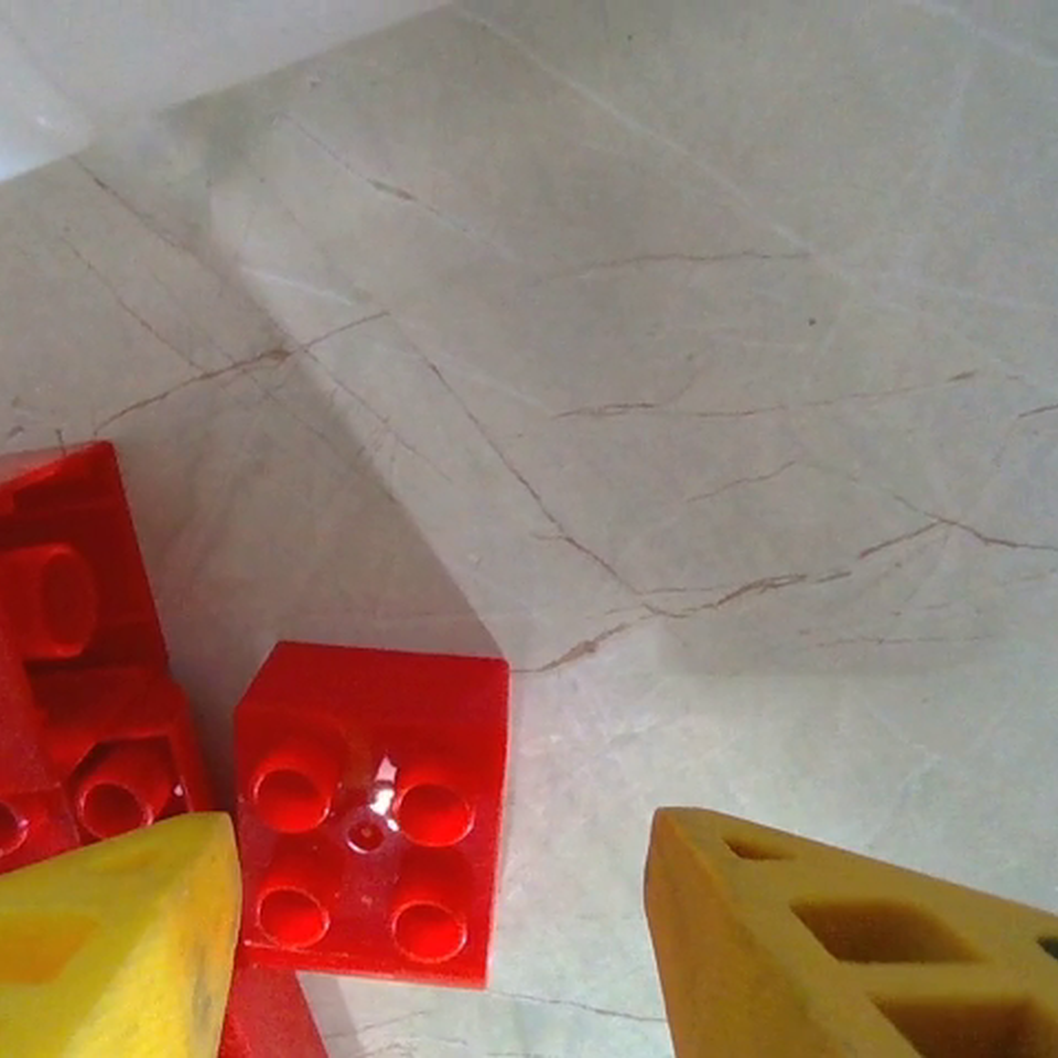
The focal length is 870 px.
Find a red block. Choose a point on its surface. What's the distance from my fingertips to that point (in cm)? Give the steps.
Where the fingertips would meet: pixel (439, 858), depth ≈ 9.3 cm
Red block: pixel (371, 750), depth ≈ 10.0 cm
Ahead = object depth − fingertip depth = 10.0 − 9.3 = 0.7 cm
Right of the fingertips ≈ -0.8 cm
Down from the fingertips ≈ -1.0 cm
Straight-line distance = √(ahead² + right² + down²) = √(0.7² + (-0.8)² + (-1.0)²) = 1.5 cm
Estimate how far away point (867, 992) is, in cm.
5.7
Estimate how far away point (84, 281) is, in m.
0.10
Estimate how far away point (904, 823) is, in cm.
11.6
